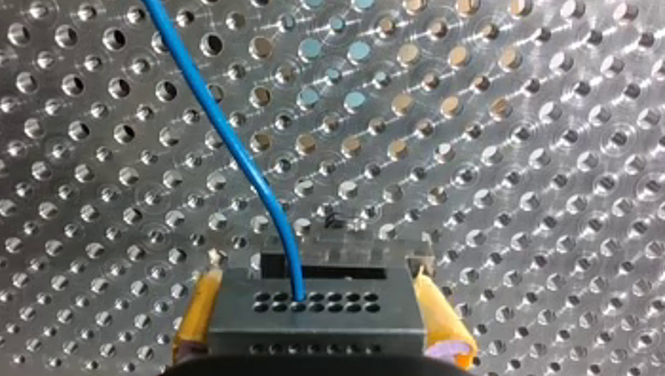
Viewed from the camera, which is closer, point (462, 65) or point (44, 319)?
point (462, 65)

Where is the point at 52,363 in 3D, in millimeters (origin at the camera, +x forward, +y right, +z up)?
(302, -152, -95)

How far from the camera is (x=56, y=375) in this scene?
0.991ft

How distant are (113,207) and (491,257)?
0.179m

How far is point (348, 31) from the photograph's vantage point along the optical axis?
9.12 inches

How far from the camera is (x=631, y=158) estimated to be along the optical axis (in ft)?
0.818

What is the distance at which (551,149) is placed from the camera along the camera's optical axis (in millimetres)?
248

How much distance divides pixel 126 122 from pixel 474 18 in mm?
151

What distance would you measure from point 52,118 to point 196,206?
72 mm

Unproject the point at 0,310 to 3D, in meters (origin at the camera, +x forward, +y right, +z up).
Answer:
(0.287, -0.171, -0.063)

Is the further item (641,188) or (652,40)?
(641,188)

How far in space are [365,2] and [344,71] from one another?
27mm

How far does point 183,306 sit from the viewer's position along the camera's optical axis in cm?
28.4

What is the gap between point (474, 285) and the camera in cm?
27.5

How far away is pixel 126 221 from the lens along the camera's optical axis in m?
0.266

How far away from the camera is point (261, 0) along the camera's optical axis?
0.228 meters

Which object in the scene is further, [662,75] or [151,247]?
[151,247]
